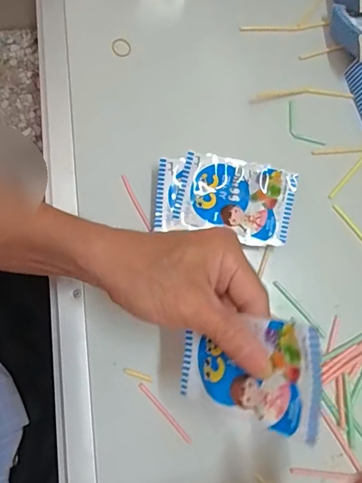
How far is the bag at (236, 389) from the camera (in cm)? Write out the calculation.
Edge pixels: (181, 382), (321, 382)
Real span ≈ 9.1 cm
Span in pixels = 321 − 181 = 140 px
Focal length ≈ 430 px
Distance from the camera = focal length × real span ÷ span in pixels = 430 × 9.1 ÷ 140 = 27.9 cm
